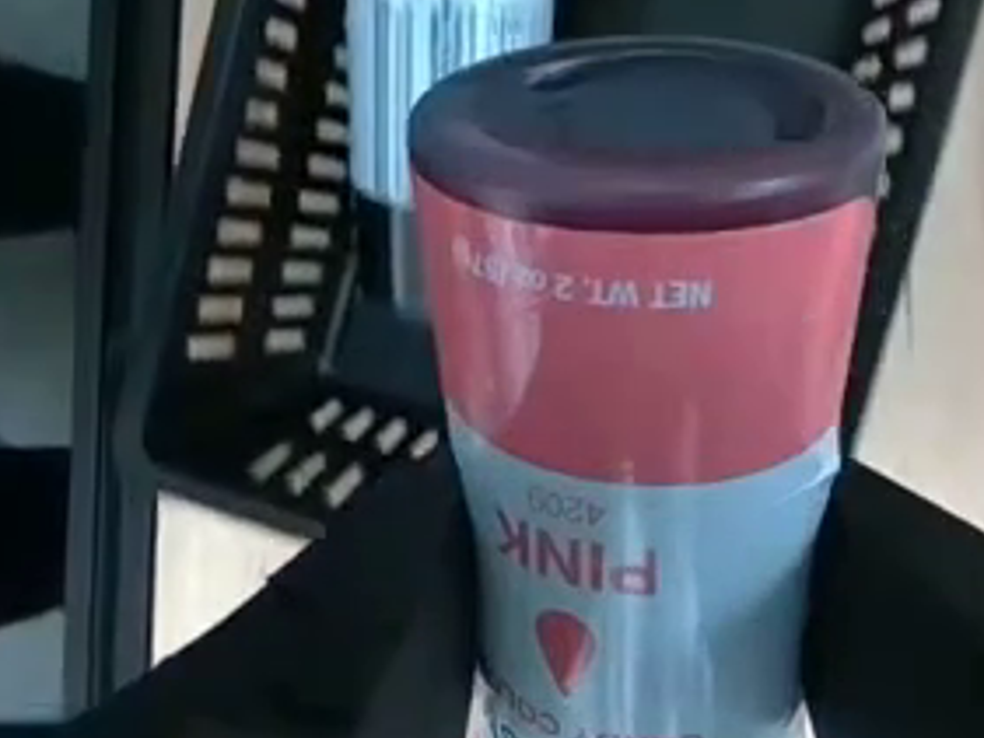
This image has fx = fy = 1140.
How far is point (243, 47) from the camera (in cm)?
17.5
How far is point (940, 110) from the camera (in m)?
0.160
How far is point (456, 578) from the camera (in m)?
0.084
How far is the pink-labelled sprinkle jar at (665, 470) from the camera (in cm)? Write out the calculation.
Actual size ~ 2.8 cm
Edges: (460, 470), (838, 470)
Size in the image = 838 - 460 = 378 px
Distance = focal length * actual size / size in the image = 1140 * 2.8 / 378 = 8.4 cm
